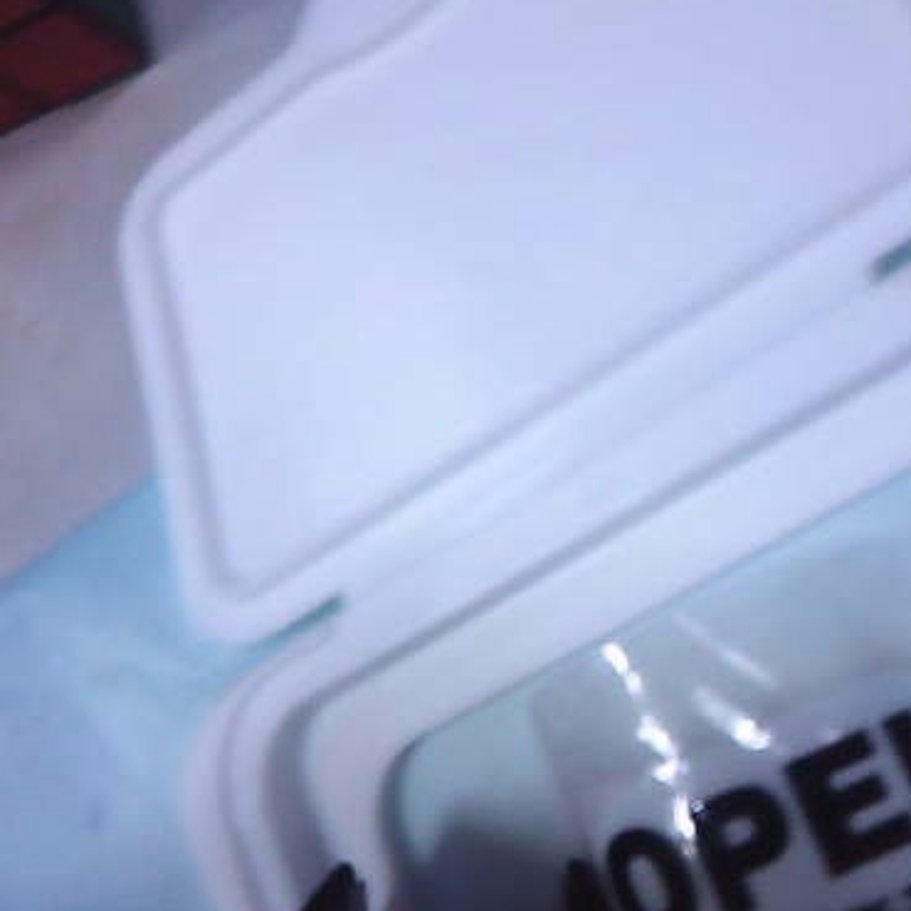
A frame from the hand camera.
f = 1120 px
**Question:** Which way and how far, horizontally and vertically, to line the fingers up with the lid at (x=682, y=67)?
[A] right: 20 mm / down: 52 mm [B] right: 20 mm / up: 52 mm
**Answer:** [B] right: 20 mm / up: 52 mm

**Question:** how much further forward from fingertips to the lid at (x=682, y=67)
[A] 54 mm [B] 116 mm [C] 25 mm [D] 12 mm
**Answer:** [A] 54 mm

